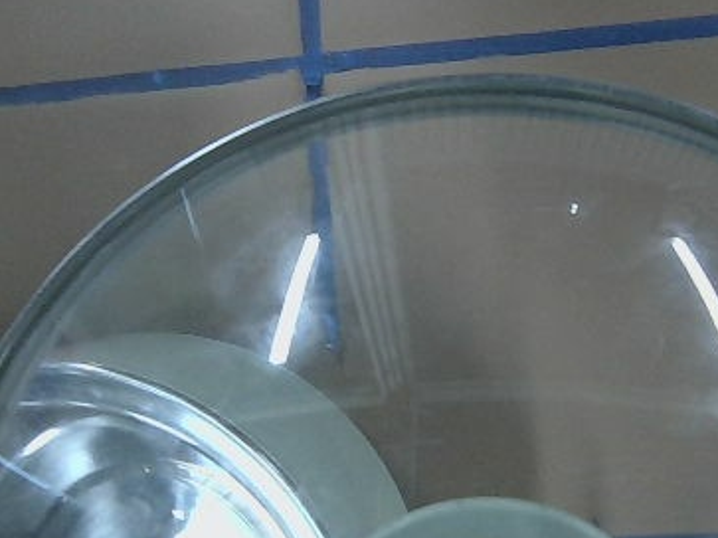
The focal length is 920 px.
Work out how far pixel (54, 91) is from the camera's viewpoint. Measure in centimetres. Approx. 47.9 centimetres
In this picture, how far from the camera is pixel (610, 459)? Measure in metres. Approx. 0.420 metres
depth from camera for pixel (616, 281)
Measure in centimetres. Approx. 42.4 centimetres
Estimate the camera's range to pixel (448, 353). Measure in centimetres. Approx. 43.7 centimetres
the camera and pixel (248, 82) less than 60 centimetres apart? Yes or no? Yes
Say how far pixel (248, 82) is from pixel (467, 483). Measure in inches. Approx. 8.7 inches
